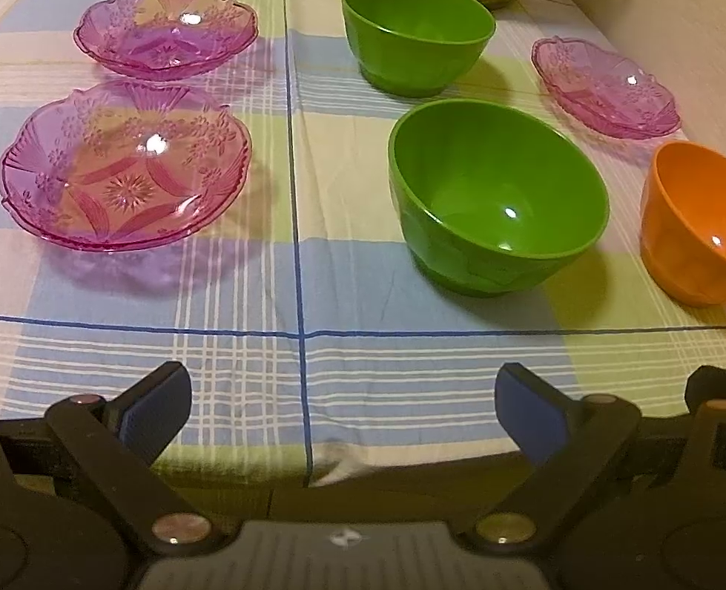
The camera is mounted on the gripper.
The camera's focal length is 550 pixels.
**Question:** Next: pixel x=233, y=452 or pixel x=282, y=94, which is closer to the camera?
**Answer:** pixel x=233, y=452

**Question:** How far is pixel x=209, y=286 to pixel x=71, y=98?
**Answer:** 20 centimeters

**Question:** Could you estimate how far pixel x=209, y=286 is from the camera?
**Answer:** 34 centimeters

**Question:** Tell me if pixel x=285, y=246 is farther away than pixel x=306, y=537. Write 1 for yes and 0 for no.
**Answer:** 1

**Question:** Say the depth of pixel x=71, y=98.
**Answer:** 37 centimeters

